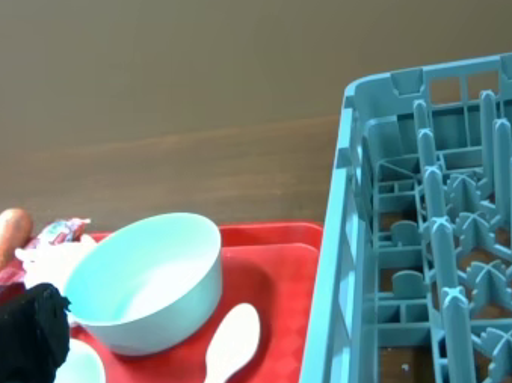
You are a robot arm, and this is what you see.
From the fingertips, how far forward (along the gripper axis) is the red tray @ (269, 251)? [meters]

approximately 0.269 m

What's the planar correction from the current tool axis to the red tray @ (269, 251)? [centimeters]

left by 2.6 cm / down by 20.0 cm

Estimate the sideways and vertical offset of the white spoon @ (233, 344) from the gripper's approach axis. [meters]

left by 0.044 m / down by 0.193 m

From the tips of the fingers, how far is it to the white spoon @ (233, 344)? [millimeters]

approximately 257 mm

